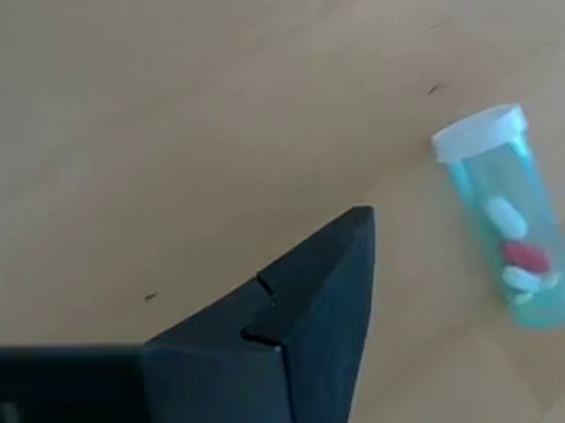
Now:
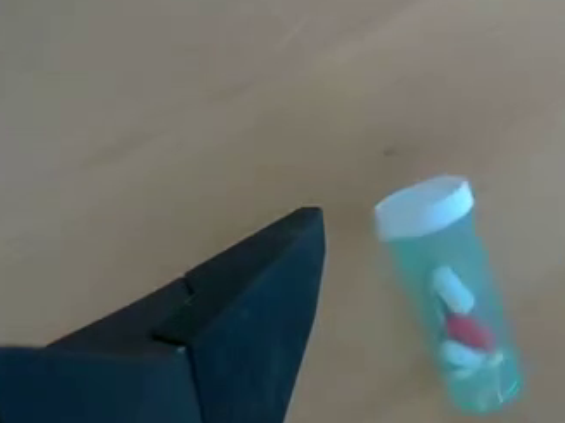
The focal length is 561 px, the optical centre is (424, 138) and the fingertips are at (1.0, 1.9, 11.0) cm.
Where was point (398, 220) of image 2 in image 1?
[457, 143]
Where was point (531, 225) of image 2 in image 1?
out of view
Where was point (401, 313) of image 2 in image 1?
[464, 238]
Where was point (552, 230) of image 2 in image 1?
out of view
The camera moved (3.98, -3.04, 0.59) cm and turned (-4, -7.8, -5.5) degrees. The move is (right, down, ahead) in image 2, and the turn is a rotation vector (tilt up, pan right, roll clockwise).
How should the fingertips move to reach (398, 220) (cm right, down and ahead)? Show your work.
In image 1: (457, 143)
Lens distortion: small
With the camera's turn undone = (457, 143) rotated by (4, 7.8, 5.5) degrees = (536, 110)
Parallax in x = 536 - 398 = 138 px
Pixels from centre = 536 - 424 = 112 px
Depth = (focal length * move right - pixels from centre * move ahead) / parallax = (561 * 3.98 - 112 * 0.59) / 138 = (2232.78 - 66.08) / 138 = 2166.7 / 138 = 15.7 cm
Right of the camera = (x - centre x) * depth / focal length = (398 - 424) * 15.7 / 561 = -0.7 cm
Down from the camera = (y - centre y) * depth / focal length = (220 - 138) * 15.7 / 561 = 2.3 cm
Offset = (right, down, depth) - fingertips = (-0.7, 2.3, 15.7) - (1.0, 1.9, 11.0) = (-1.7, 0.4, 4.7) cm
Between the fingers? no
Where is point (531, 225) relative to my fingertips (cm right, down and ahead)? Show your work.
In image 1: out of view, so can't triangulate
Depth: about 17.6 cm
Right of the camera = (x - centre x) * depth / focal length = (531 - 424) * 17.6 / 561 = 3.4 cm
Down from the camera = (y - centre y) * depth / focal length = (225 - 138) * 17.6 / 561 = 2.7 cm
Offset = (right, down, depth) - fingertips = (3.4, 2.7, 17.6) - (1.0, 1.9, 11.0) = (2.4, 0.8, 6.6) cm
Between the fingers? no
